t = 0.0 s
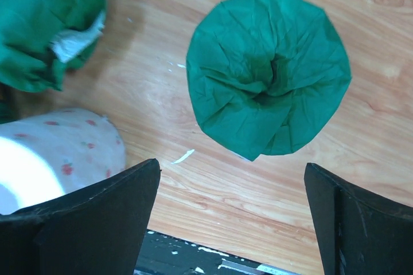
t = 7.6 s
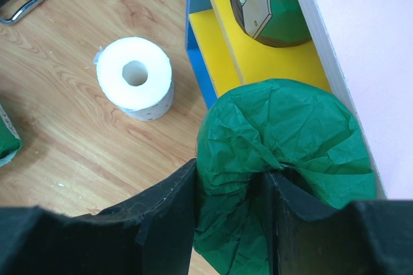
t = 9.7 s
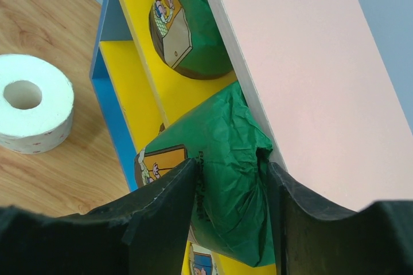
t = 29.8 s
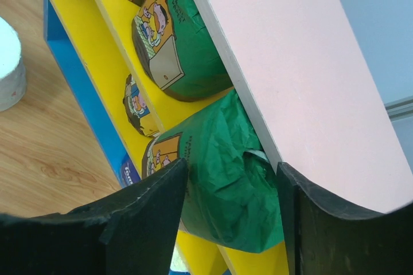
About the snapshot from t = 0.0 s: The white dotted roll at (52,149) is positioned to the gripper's left.
